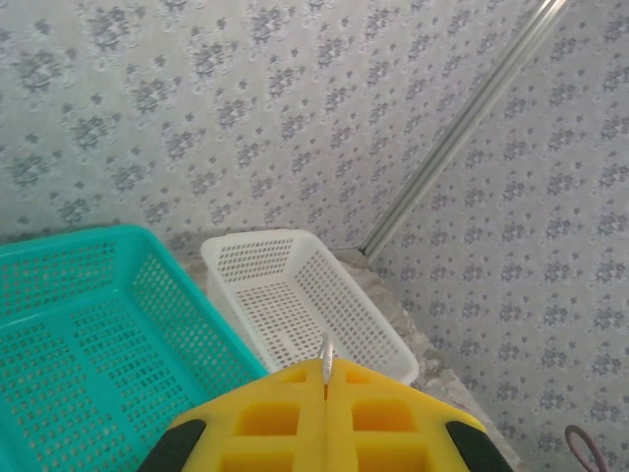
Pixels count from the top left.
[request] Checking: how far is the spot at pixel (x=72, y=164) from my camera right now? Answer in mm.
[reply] ~493 millimeters
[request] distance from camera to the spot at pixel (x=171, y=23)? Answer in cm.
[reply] ~43.7 centimeters
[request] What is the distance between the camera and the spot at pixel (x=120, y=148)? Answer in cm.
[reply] ~51.2 centimeters
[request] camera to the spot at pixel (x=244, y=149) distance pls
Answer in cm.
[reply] ~62.3 centimeters
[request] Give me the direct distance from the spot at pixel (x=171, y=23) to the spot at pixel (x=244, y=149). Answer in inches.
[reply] ~8.6 inches
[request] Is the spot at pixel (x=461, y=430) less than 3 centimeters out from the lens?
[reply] no
